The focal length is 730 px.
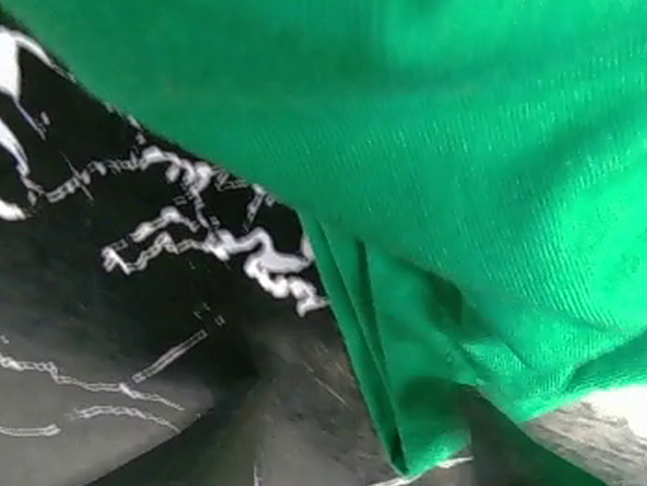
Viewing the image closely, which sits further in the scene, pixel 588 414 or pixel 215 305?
pixel 588 414

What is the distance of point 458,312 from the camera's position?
0.457 ft

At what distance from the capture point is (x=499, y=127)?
4.17 inches

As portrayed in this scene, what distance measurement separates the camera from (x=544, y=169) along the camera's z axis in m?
0.108

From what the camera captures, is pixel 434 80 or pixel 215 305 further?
pixel 215 305

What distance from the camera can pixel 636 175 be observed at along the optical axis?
11.3 centimetres

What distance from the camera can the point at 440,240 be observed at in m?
0.112

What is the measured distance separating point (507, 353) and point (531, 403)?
0.058 ft

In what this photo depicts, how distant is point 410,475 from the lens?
15.8cm

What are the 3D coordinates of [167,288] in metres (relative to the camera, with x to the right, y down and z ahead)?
(-0.029, 0.009, 0.137)

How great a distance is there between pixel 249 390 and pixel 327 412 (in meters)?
0.025

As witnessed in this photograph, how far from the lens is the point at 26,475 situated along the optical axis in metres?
0.148

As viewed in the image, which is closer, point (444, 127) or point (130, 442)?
point (444, 127)

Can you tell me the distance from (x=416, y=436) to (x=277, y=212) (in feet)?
0.186

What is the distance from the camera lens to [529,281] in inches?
4.46

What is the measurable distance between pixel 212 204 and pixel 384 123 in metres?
0.040

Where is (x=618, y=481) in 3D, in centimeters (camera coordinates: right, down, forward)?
(8.0, 6.4, 18.6)

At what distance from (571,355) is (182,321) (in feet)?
0.243

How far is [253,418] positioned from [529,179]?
0.223 ft

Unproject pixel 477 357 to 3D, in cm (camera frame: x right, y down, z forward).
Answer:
(3.1, 2.3, 14.2)

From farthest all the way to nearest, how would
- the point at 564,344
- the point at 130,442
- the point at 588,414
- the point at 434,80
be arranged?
the point at 588,414 > the point at 130,442 > the point at 564,344 > the point at 434,80

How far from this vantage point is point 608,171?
0.366ft

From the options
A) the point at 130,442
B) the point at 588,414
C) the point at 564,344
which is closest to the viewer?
the point at 564,344
